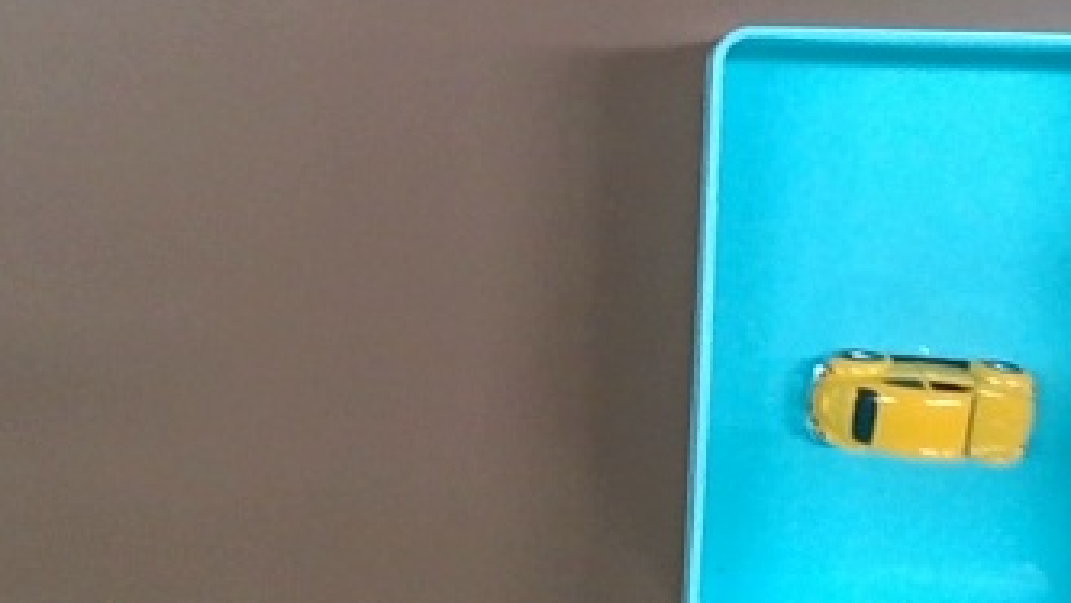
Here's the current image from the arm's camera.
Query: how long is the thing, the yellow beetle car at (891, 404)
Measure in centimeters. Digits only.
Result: 10.1
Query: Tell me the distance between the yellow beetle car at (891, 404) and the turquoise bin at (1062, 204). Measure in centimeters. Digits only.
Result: 13.1
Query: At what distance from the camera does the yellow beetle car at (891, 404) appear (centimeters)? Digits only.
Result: 56.4
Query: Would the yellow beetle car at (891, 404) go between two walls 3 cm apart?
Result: No.
